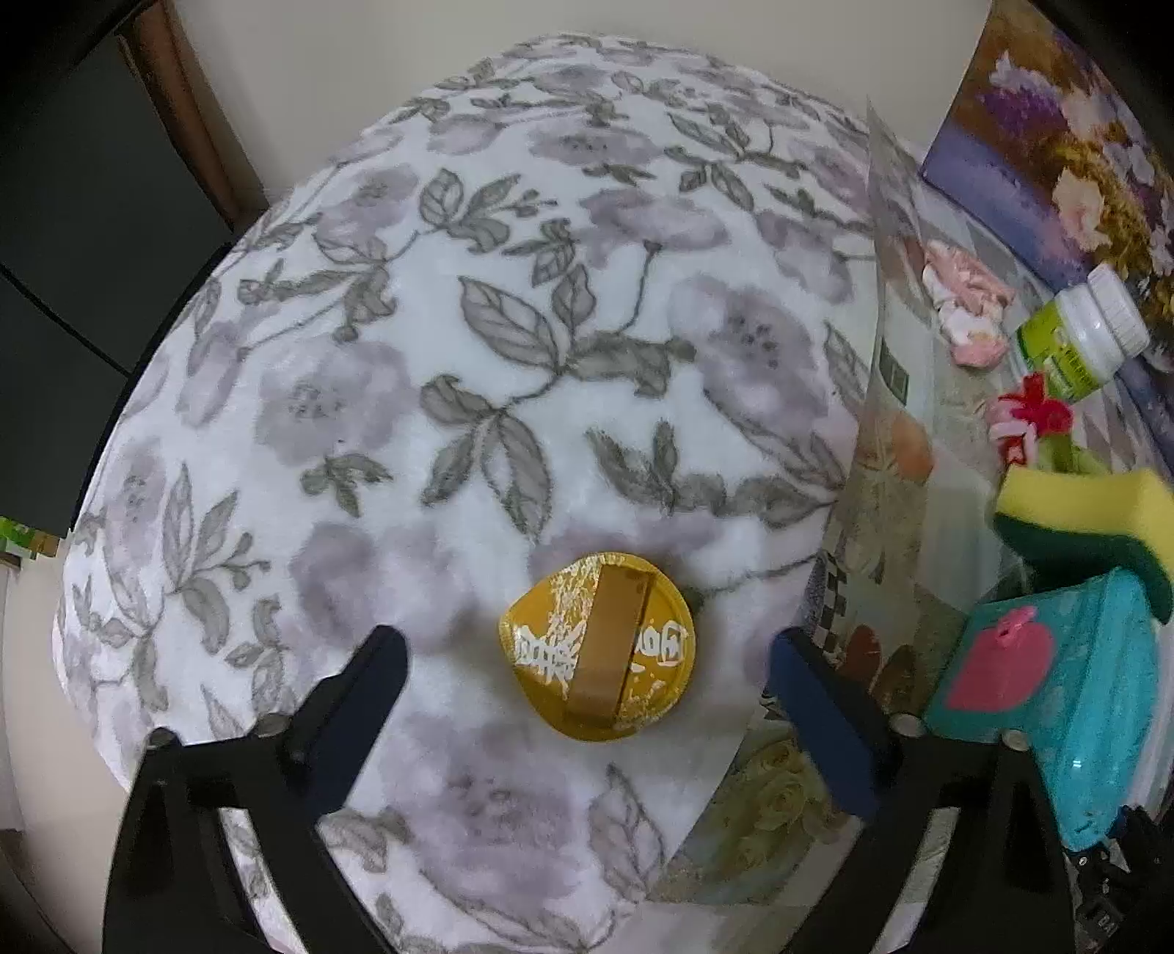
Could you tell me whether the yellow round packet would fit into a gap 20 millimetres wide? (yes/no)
no
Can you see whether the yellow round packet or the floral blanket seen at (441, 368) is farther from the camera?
the floral blanket
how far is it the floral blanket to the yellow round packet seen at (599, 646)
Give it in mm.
roughly 109 millimetres
